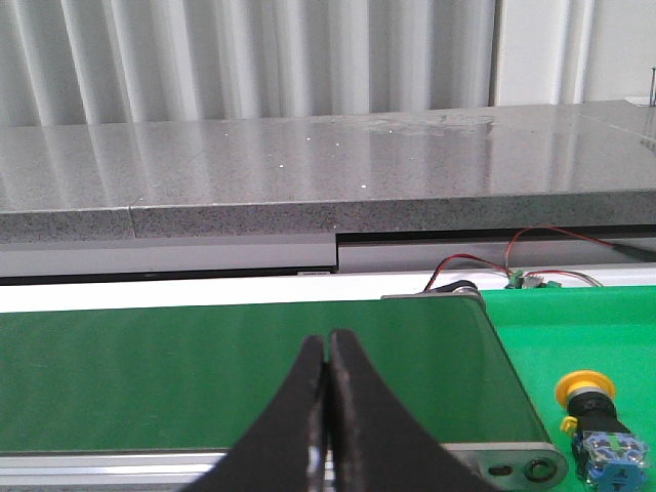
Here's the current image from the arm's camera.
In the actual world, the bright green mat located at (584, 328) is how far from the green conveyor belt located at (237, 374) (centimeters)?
About 32.8 centimeters
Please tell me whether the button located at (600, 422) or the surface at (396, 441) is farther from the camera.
The button located at (600, 422)
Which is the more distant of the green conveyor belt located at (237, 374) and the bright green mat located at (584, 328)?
The bright green mat
